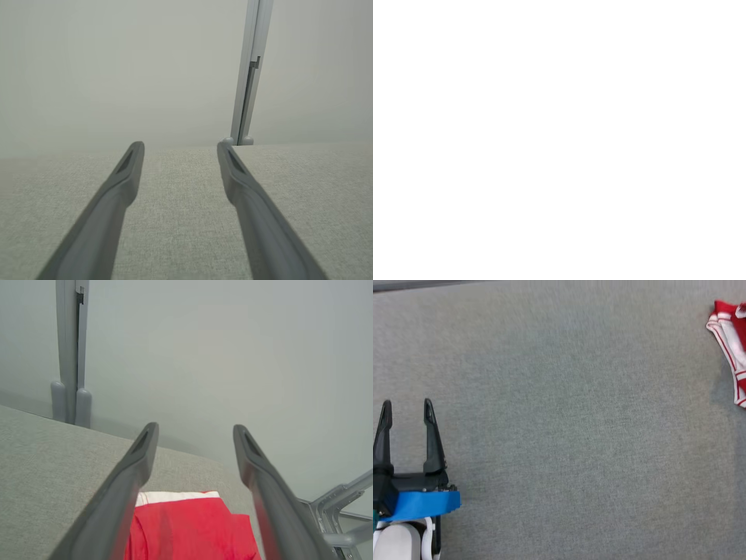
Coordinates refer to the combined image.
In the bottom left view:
From the look of it, the surface at 218,441 is 67.3 centimeters from the camera.
Between the surface at 53,511 and the surface at 237,417, the more distant from the lens is the surface at 237,417.
The garment at pixel 190,528 lies at roughly 23.8 centimeters from the camera.
The depth of the surface at 117,342 is 47.0 centimeters.
Seen from the camera, the surface at 146,312 lies further off than the surface at 158,486 by about 13.1 centimeters.
In this image, the depth of the surface at 174,461 is roughly 35.2 centimeters.
The garment at pixel 190,528 and the surface at 146,312 sit about 42.9 centimeters from each other.
